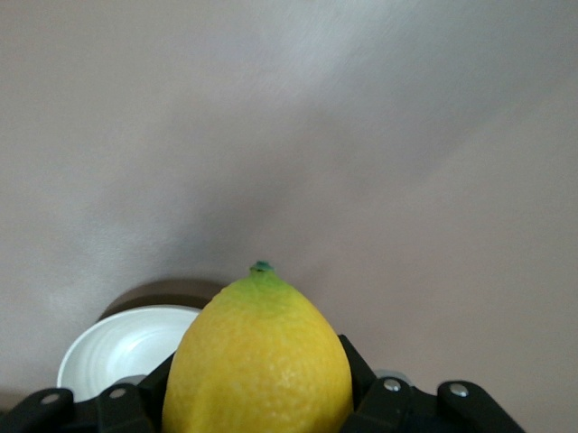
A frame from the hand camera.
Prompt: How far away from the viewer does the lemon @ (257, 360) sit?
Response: about 11 cm

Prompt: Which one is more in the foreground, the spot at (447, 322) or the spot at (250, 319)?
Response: the spot at (250, 319)

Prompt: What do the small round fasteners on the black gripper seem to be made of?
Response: Shiny metal

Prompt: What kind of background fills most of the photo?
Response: A plain, pale greyish surface

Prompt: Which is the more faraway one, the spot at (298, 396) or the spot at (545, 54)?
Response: the spot at (545, 54)

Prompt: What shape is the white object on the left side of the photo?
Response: It looks round, like a shallow disc or dish.

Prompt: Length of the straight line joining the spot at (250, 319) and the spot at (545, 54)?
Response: about 26 cm

